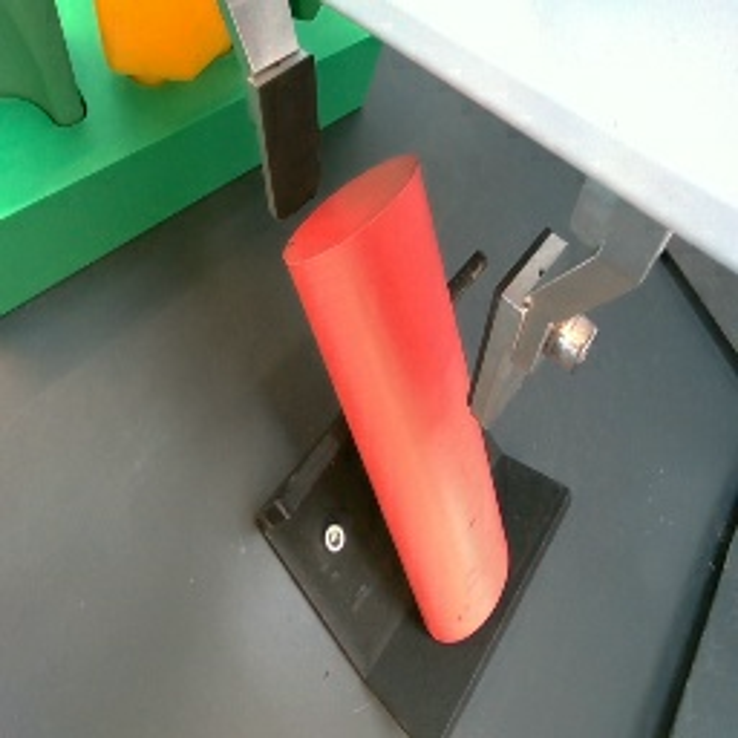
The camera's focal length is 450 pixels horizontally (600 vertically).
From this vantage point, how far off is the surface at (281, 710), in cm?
Maybe 20.2 centimetres.
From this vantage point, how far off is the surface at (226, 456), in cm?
Maybe 21.8 centimetres.
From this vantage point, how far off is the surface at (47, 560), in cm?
Maybe 18.6 centimetres.
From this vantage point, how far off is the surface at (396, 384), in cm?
Maybe 14.5 centimetres.
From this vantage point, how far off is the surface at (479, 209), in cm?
Maybe 30.4 centimetres.
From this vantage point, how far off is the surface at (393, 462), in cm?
Maybe 16.0 centimetres.
